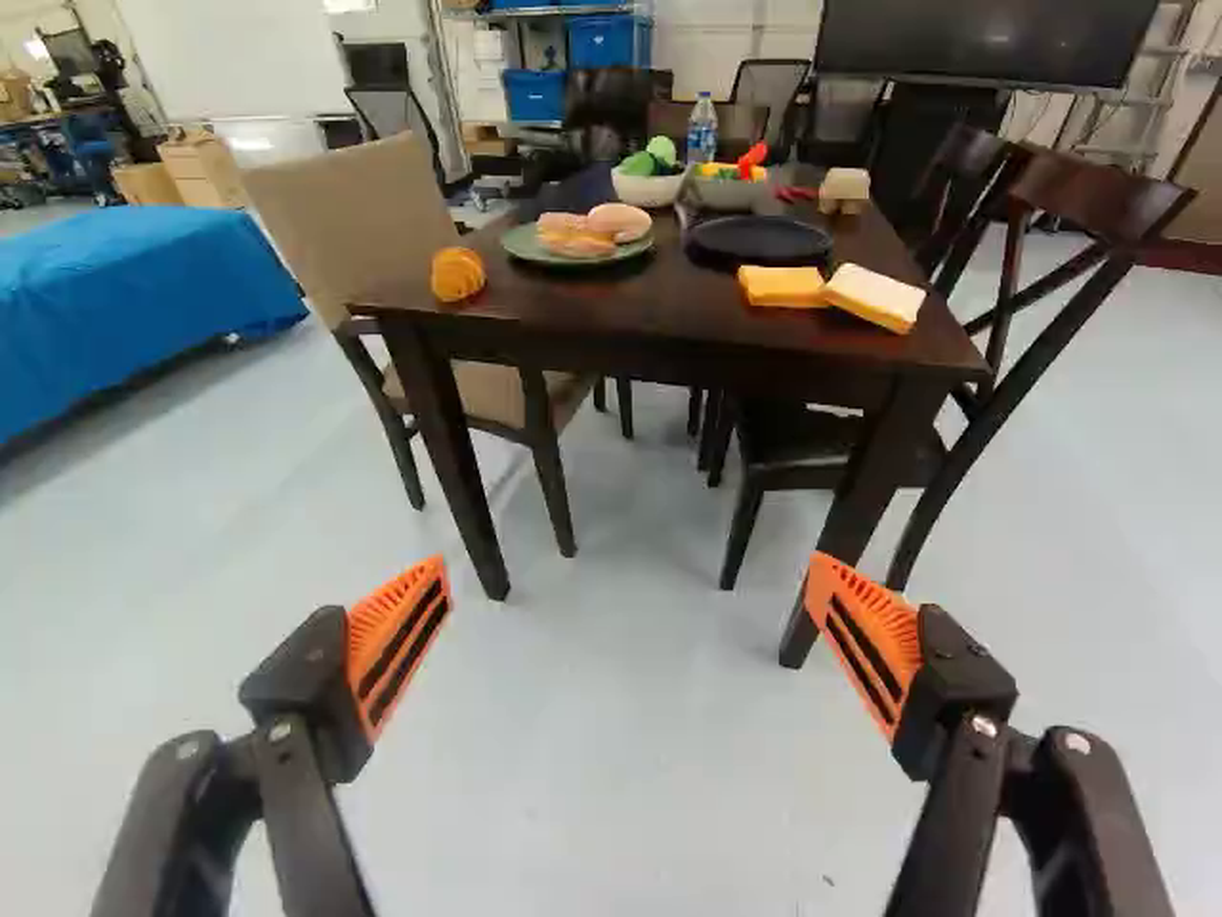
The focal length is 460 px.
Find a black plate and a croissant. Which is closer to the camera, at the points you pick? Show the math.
Black plate: pixel (760, 239), depth ≈ 78.7 cm
Croissant: pixel (457, 276), depth ≈ 57.4 cm
Depths: 57.4 < 78.7
Closer: croissant
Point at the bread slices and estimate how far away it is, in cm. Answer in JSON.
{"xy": [873, 297], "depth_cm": 54.0}
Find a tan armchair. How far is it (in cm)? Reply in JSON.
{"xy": [348, 220], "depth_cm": 87.1}
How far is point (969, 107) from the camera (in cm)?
256.1
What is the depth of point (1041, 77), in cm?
239.6
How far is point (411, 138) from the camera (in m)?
0.986
